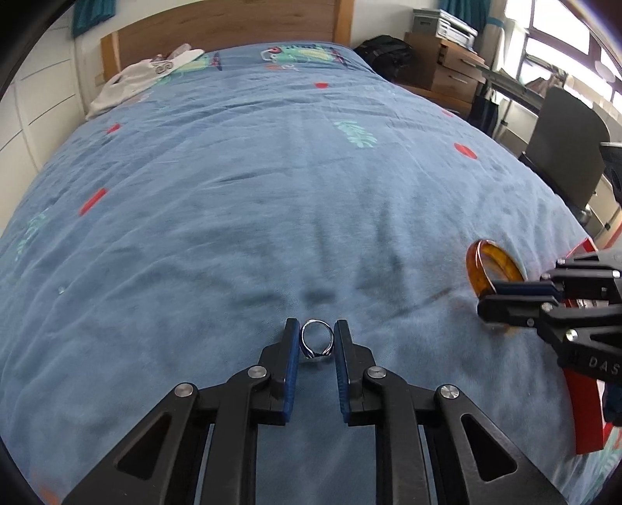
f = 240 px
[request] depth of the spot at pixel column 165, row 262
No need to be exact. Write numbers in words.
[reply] six inches
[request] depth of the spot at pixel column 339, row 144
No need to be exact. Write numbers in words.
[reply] ten inches
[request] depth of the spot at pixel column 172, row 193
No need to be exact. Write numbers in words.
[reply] seven inches
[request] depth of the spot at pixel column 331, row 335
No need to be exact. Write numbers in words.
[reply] five inches
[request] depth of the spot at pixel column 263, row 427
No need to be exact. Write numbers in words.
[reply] four inches
